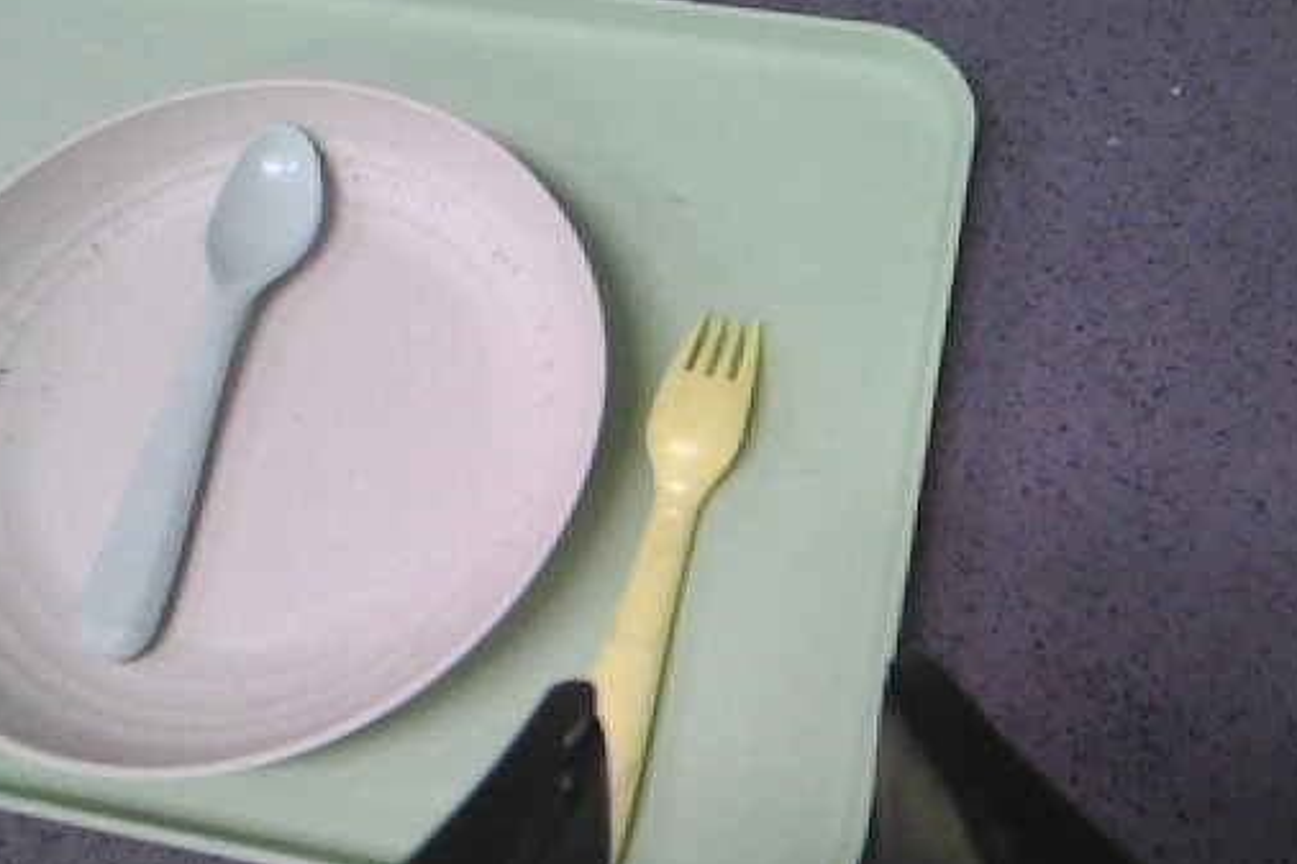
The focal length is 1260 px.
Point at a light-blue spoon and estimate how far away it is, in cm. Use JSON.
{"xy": [267, 211], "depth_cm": 37.3}
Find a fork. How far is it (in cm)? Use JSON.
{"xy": [701, 403], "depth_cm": 34.2}
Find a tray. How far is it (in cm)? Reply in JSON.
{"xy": [747, 165], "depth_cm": 37.9}
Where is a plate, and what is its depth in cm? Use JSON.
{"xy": [411, 424], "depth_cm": 35.0}
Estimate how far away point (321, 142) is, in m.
0.384
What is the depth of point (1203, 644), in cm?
31.5
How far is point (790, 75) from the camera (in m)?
0.390
